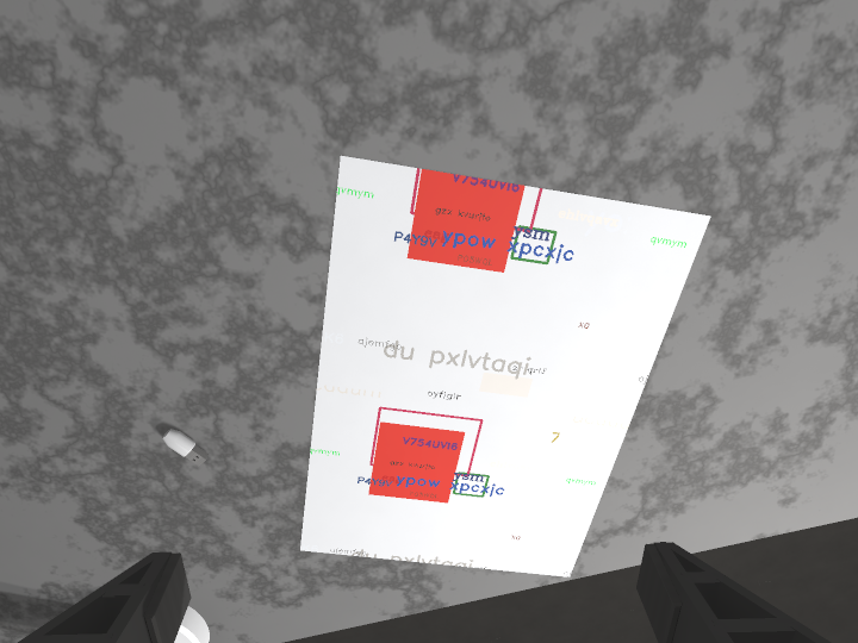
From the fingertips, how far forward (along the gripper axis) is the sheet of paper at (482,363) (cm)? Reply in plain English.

Still 25.2 cm.

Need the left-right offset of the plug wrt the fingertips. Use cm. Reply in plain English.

That's 15.0 cm to the left.

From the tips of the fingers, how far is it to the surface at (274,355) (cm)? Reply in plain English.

About 28.2 cm.

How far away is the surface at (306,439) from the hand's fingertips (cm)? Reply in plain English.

The fingertips are 30.7 cm from the surface at (306,439).

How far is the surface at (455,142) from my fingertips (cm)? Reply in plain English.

Distance is 25.2 cm.

